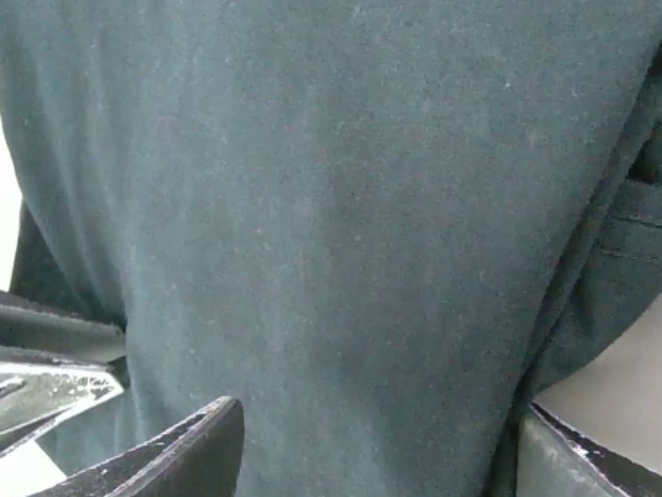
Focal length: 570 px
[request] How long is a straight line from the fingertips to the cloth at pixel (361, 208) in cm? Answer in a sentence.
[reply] The gap is 5.2 cm.
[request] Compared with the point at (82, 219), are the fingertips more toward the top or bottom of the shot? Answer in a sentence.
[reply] The fingertips are nearer the bottom of the shot than the point at (82, 219).
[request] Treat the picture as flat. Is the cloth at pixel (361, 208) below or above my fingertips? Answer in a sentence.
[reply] In the picture, the cloth at pixel (361, 208) is above the fingertips.
